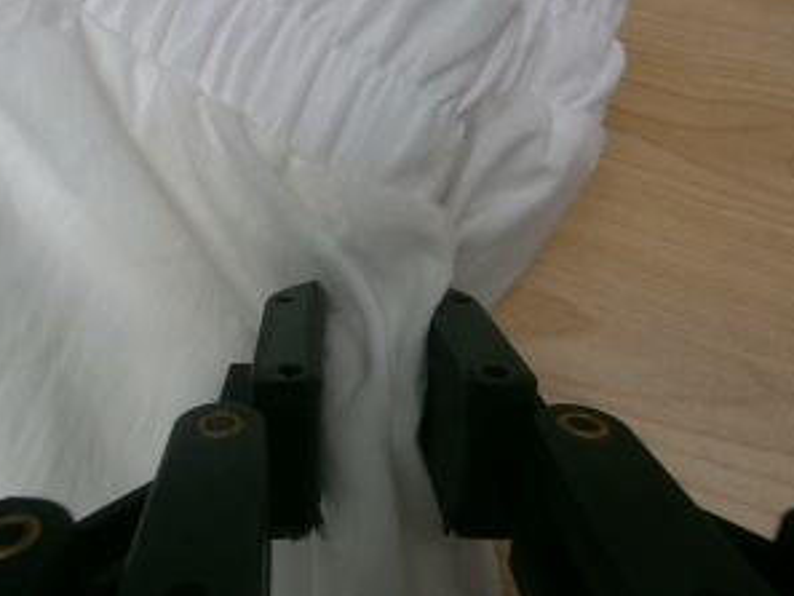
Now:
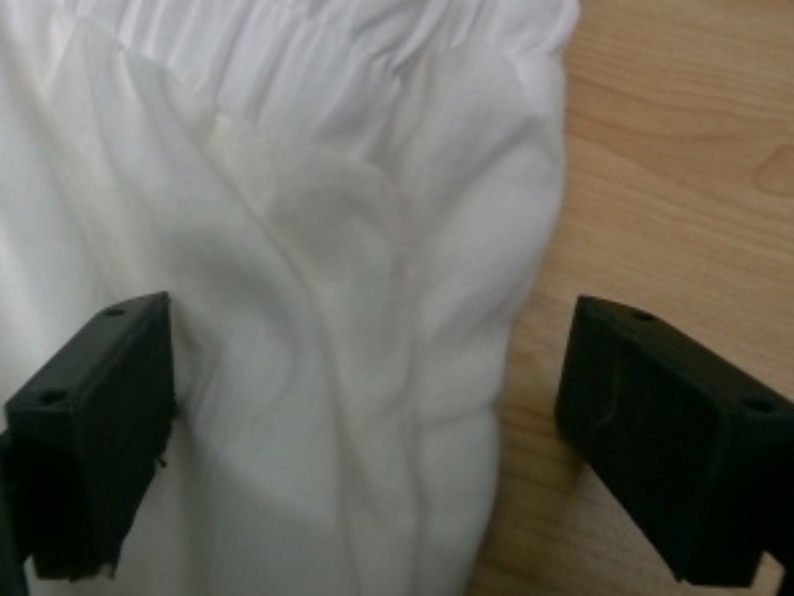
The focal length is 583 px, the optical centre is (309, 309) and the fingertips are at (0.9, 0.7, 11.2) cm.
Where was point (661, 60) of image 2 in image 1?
[696, 56]
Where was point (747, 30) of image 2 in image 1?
[781, 27]
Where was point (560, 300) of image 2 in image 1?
[600, 280]
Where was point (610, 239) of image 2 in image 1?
[647, 223]
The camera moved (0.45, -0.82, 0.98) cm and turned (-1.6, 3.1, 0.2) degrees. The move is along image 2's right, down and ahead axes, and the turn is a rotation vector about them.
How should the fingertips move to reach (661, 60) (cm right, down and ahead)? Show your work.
In image 1: (696, 56)
Lens distortion: small
Without the rotation = (696, 56) rotated by (1.6, -3.1, -0.2) degrees = (656, 44)
Parallax in y = 44 − 60 = -16 px
Pixels from centre = 44 − 309 = -265 px
Depth = (focal length × move down − pixels from centre × move ahead) / parallax = (583 × (-0.82) − (-265) × 0.98) / (-16) = (-478.06 − (-259.7)) / (-16) = -218.36 / (-16) = 13.6 cm
Right of the camera = (x − centre x) × depth / focal length = (661 − 309) × 13.6 / 583 = 8.2 cm
Down from the camera = (y − centre y) × depth / focal length = (60 − 309) × 13.6 / 583 = -5.8 cm
From the fingertips = (right, down, depth) − fingertips = (8.2, -5.8, 13.6) − (0.9, 0.7, 11.2) = (7.3, -6.5, 2.4) cm
Between the fingers? no
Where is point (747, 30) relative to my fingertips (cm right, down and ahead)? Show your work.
In image 1: (781, 27)
Lens distortion: small
Without the rotation = (781, 27) rotated by (1.6, -3.1, -0.2) degrees = (736, 17)
Parallax in y = 17 − 30 = -13 px
Pixels from centre = 17 − 309 = -292 px
Depth = (focal length × move down − pixels from centre × move ahead) / parallax = (583 × (-0.82) − (-292) × 0.98) / (-13) = (-478.06 − (-286.16)) / (-13) = -191.9 / (-13) = 14.8 cm
Right of the camera = (x − centre x) × depth / focal length = (747 − 309) × 14.8 / 583 = 11.1 cm
Down from the camera = (y − centre y) × depth / focal length = (30 − 309) × 14.8 / 583 = -7.1 cm
From the fingertips = (right, down, depth) − fingertips = (11.1, -7.1, 14.8) − (0.9, 0.7, 11.2) = (10.2, -7.8, 3.6) cm
Between the fingers? no
